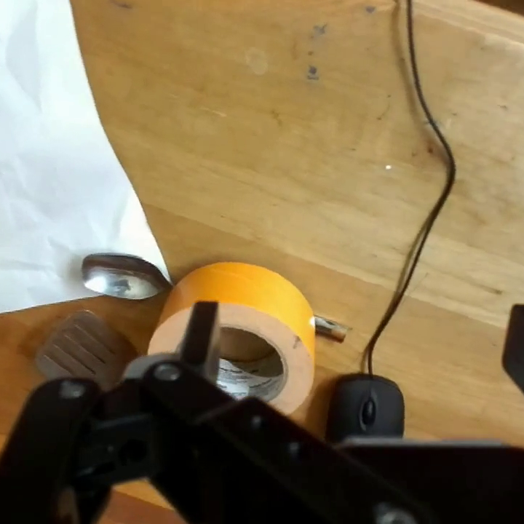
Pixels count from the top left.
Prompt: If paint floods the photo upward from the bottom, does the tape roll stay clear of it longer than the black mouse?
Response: yes

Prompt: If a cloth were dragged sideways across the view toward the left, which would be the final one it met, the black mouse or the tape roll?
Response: the tape roll

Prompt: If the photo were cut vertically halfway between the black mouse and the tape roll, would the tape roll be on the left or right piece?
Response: left

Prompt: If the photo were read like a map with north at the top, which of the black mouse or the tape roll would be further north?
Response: the tape roll

